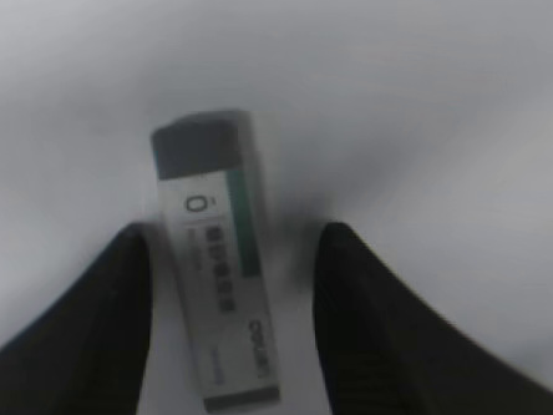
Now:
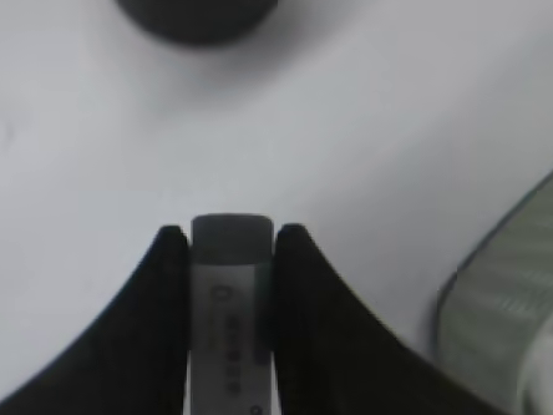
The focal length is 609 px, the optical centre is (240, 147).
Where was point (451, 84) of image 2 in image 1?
out of view
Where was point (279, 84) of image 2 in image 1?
out of view
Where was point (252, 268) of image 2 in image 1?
moved
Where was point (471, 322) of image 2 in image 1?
out of view
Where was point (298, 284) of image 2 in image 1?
on the gripper
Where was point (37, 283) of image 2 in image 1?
out of view
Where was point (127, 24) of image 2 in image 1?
out of view
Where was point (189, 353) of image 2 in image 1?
on the gripper
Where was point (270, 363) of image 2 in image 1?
on the gripper
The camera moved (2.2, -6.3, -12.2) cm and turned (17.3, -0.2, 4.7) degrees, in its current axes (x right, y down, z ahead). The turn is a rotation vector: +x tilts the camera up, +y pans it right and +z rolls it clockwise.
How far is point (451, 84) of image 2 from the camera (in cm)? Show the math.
Same point in image 1: out of view, so can't triangulate
Depth by eye: about 23.7 cm
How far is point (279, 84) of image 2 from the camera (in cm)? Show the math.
Same point in image 1: out of view, so can't triangulate
Depth by eye: about 23.2 cm
